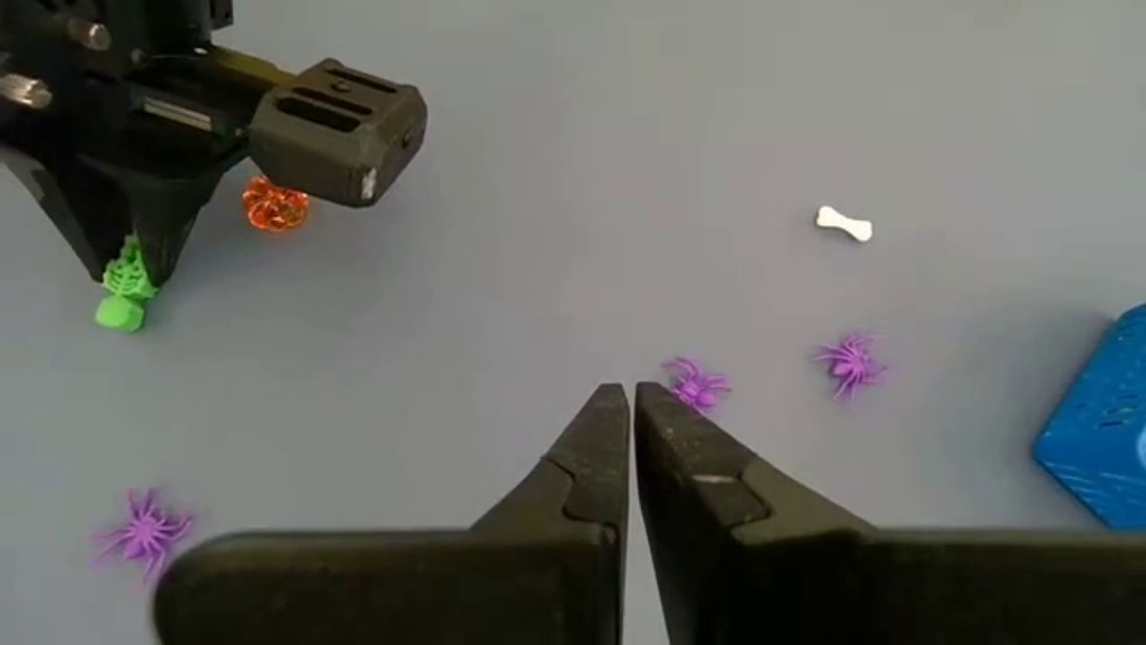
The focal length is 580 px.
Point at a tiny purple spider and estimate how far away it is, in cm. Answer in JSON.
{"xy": [853, 366], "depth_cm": 24.7}
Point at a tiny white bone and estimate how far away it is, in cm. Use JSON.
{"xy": [829, 221], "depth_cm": 25.7}
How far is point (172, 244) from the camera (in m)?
0.20
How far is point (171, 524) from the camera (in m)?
0.20
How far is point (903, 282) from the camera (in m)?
0.26
